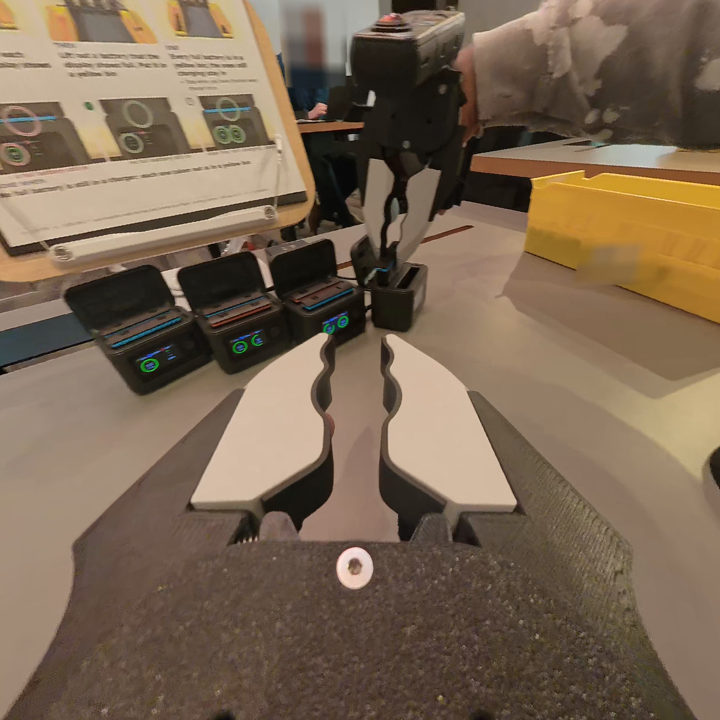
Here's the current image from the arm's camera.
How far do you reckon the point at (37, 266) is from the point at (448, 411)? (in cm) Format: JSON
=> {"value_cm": 37.3}
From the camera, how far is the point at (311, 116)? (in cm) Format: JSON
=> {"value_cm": 190.3}
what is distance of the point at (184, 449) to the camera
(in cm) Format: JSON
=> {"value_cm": 7.3}
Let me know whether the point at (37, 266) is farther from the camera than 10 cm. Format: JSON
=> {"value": true}
